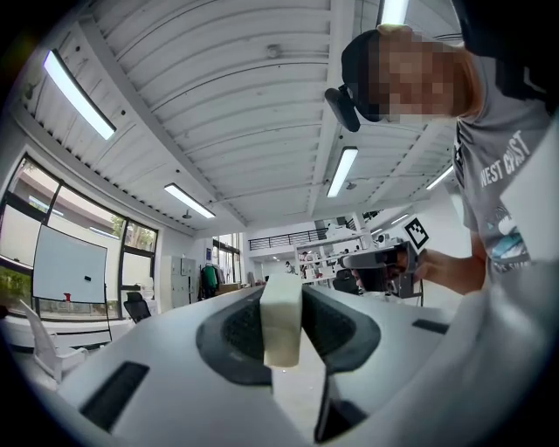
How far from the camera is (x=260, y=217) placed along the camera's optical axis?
3.877m

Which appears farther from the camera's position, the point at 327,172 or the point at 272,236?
the point at 272,236

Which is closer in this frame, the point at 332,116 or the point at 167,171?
the point at 332,116

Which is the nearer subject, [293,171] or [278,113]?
[278,113]

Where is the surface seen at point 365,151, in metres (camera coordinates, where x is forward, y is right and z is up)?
(1.872, 1.436, 1.214)

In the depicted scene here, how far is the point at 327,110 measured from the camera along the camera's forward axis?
1182mm

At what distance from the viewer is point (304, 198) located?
3181mm

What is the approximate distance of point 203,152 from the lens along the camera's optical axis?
1534mm

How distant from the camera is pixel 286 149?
1.758 metres

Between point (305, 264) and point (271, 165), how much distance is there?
2403 millimetres

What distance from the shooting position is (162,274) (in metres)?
2.371

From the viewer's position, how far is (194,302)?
2849 millimetres

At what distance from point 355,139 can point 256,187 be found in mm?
1912

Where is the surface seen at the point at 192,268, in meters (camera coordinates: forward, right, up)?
(3.154, -2.484, -1.297)

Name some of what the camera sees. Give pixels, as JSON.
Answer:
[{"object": "food block", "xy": [282, 319]}]

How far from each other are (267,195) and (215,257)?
3851mm

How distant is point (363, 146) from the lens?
1.762 m

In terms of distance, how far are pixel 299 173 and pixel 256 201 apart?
1.196m
